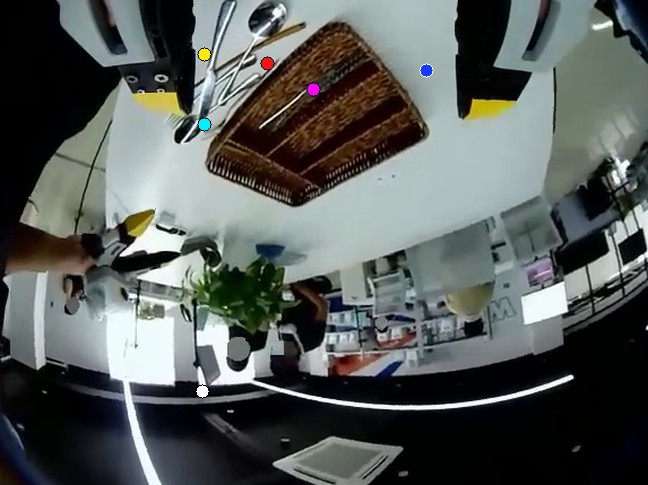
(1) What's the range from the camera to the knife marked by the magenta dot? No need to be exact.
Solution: 0.32 meters
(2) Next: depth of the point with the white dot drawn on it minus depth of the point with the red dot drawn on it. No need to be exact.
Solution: 3.79 meters
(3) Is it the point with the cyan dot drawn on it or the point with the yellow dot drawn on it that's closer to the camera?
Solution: the point with the yellow dot drawn on it
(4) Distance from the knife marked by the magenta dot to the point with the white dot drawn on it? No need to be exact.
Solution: 5.84 meters
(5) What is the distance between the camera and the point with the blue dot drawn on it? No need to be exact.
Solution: 0.28 meters
